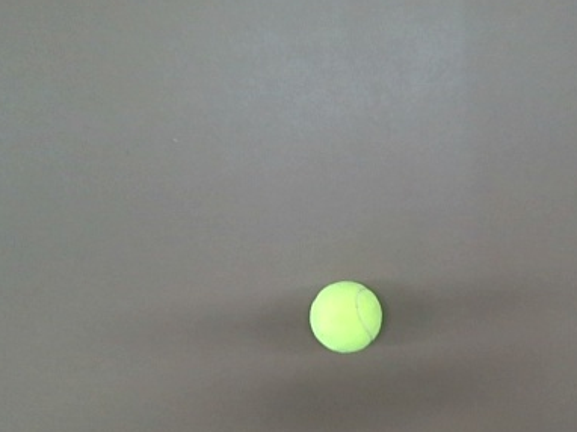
<question>Is the fuzzy yellow-green tennis ball more than 50 millimeters wide, edge to edge? Write 1 for yes and 0 for no.</question>
<answer>1</answer>
<question>What's the depth to the fuzzy yellow-green tennis ball? Use mm. Just the number.</question>
<answer>542</answer>
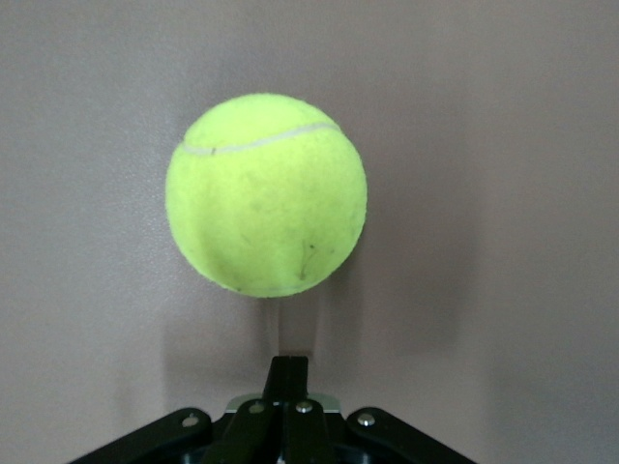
<question>Is the tennis ball more than 30 millimeters wide, edge to edge? Write 1 for yes and 0 for no.</question>
<answer>1</answer>
<question>What's the depth to the tennis ball? Use mm. Just the number.</question>
<answer>107</answer>
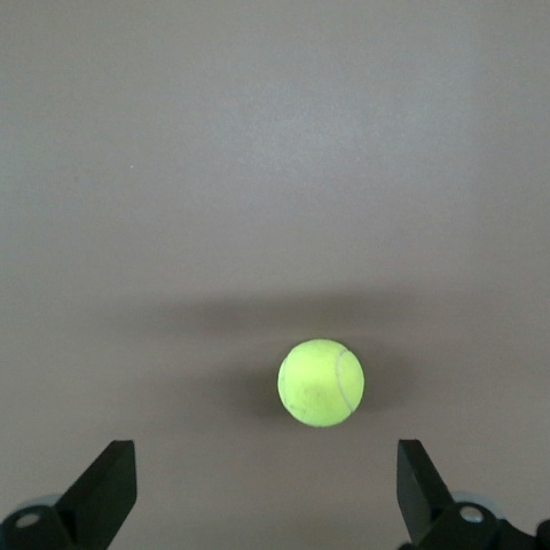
<question>What's the depth to the tennis ball? Use mm. Just the number.</question>
<answer>318</answer>
